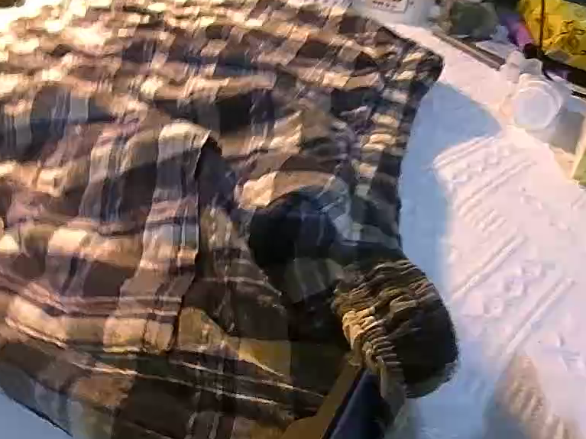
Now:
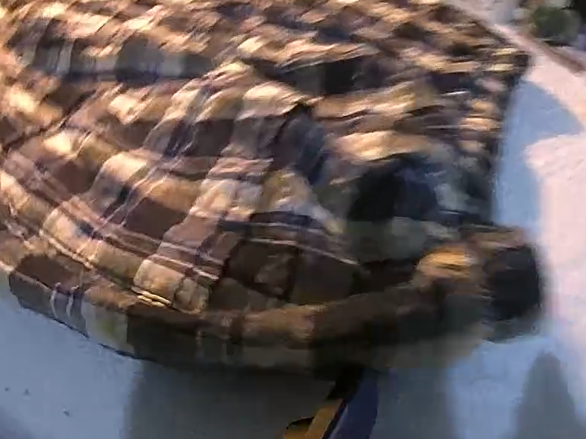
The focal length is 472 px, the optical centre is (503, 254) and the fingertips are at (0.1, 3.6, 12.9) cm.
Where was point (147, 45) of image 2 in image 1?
[57, 93]
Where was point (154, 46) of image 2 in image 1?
[63, 93]
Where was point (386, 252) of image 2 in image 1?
[297, 294]
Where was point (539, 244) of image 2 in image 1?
[453, 262]
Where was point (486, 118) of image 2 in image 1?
[391, 133]
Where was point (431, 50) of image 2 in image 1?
[335, 66]
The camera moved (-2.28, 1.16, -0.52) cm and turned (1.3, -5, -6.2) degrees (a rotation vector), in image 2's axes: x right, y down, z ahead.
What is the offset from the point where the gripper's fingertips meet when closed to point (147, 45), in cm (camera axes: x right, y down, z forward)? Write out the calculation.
In image 1: (57, 93)
Lens distortion: too large to triangulate
Estimated depth ~ 18.1 cm
Right of the camera ~ -19.2 cm
Down from the camera ~ -11.3 cm
Offset = (right, down, depth) - fingertips = (-19.2, -11.3, 18.1) - (0.1, 3.6, 12.9) = (-19.3, -14.9, 5.2) cm
Between the fingers? no
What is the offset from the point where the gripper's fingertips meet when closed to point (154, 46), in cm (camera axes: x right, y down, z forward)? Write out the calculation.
In image 1: (63, 93)
Lens distortion: too large to triangulate
Estimated depth ~ 18.3 cm
Right of the camera ~ -18.7 cm
Down from the camera ~ -11.2 cm
Offset = (right, down, depth) - fingertips = (-18.7, -11.2, 18.3) - (0.1, 3.6, 12.9) = (-18.8, -14.8, 5.4) cm
Between the fingers? no
